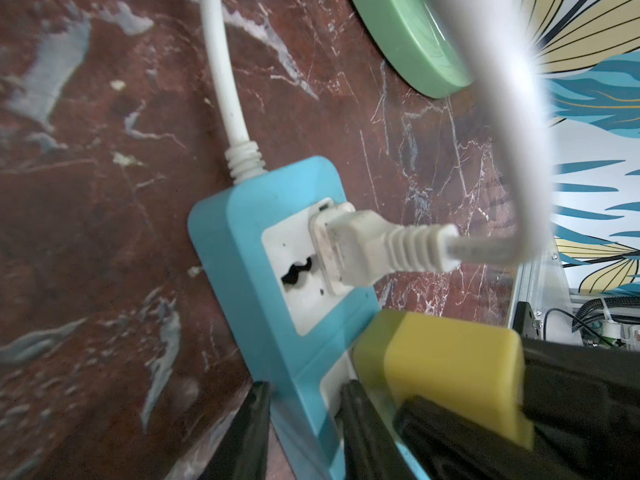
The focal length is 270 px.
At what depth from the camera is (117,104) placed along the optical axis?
0.263 feet

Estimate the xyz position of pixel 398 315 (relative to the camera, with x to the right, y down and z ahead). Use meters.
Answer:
(0.028, 0.026, 0.101)

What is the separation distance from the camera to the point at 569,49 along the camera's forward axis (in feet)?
1.110

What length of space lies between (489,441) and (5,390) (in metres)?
0.121

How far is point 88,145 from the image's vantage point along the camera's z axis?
0.075 m

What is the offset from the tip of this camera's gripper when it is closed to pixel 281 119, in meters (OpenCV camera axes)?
(-0.012, -0.102, 0.028)

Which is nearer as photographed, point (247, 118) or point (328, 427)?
point (328, 427)

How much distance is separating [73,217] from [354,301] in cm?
9.2

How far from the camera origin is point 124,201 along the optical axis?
0.263 feet

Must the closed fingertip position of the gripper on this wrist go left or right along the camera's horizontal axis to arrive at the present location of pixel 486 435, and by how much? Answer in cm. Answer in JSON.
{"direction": "right", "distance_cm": 4.8}

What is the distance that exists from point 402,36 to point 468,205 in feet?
0.519

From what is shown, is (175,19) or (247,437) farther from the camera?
(175,19)

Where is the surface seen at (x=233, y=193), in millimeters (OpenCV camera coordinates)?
(-24, -12, 73)

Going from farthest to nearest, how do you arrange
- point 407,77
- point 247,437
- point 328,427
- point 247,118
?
1. point 407,77
2. point 247,118
3. point 328,427
4. point 247,437

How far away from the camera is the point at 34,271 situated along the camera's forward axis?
0.066 meters

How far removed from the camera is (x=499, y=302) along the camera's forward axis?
1.009ft

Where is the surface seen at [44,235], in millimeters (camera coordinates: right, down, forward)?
(-74, -1, 68)

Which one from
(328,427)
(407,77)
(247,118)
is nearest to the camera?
(328,427)

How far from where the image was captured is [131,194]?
0.082 metres

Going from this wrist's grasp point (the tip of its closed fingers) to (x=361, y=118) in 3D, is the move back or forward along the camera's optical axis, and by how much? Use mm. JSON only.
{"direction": "forward", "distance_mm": 67}

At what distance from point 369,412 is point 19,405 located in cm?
9.1

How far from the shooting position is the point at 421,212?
205 mm

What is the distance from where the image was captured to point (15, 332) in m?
0.063

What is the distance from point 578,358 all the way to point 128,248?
0.454 ft

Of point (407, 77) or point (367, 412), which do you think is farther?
point (407, 77)

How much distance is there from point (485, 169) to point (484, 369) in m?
0.283

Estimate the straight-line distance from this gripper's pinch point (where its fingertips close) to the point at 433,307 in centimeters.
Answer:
14.6
